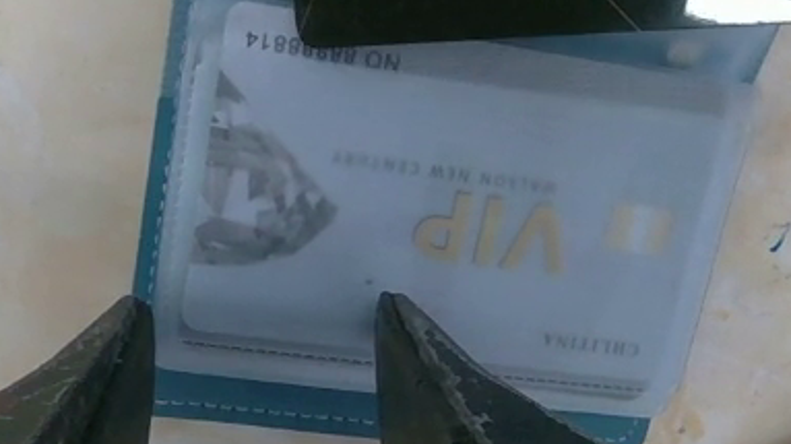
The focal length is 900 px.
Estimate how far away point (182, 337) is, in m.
0.145
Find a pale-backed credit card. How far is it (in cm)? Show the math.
Pixel: (496, 180)
Endpoints: (185, 177), (709, 266)
Span in the image = sqrt((709 - 185)**2 + (266 - 177)**2) = 532 px
Actual span ~ 9.3 cm
Distance = focal length * actual span / span in the image = 900 * 9.3 / 532 = 15.7 cm
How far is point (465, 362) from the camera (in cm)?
11.3
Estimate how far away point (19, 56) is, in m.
0.145
